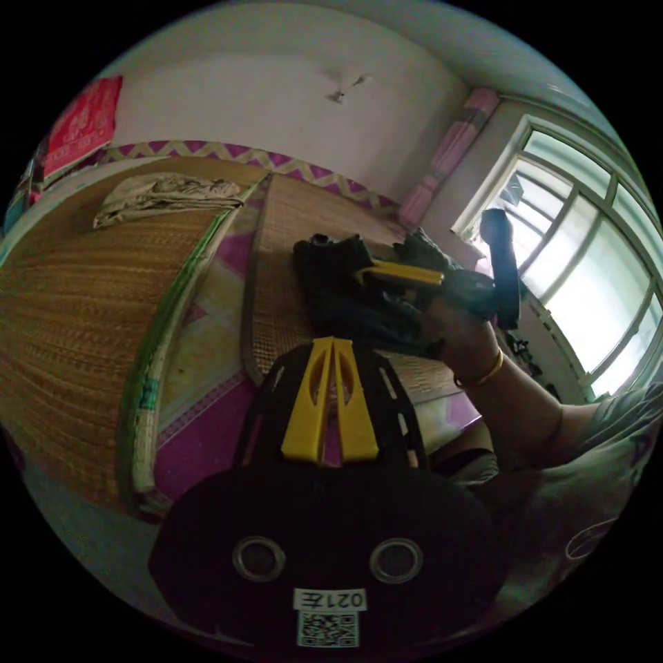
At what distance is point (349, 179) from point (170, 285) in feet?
8.61

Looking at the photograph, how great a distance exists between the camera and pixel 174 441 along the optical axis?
0.556 feet

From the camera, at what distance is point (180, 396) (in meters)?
0.21

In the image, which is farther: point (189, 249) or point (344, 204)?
point (344, 204)

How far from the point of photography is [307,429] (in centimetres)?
6.9

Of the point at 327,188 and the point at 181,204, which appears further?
the point at 327,188

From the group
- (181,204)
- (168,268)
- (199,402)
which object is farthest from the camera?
(181,204)

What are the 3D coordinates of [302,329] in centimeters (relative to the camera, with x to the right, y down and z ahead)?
(-6.4, -1.5, 37.8)

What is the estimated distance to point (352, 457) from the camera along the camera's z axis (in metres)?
0.06

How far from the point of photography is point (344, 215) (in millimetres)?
1237

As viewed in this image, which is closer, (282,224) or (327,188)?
(282,224)

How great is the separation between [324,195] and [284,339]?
70.76 inches

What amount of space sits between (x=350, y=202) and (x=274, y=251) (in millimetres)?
1920

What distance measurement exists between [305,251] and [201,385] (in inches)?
15.35

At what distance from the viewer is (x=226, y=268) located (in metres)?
0.41

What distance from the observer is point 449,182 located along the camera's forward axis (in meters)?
1.74

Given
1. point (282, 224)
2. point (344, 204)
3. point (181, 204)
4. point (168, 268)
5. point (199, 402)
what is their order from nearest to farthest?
point (199, 402) < point (168, 268) < point (181, 204) < point (282, 224) < point (344, 204)

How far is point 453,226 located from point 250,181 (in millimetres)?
2153

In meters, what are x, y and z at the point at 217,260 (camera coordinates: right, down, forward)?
(-0.296, -0.193, 0.413)

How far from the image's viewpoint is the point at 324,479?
0.05 meters

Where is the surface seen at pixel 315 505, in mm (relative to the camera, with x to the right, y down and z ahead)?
(-5, 46, 42)

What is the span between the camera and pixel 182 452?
0.17 metres

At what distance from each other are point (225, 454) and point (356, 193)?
9.440 ft
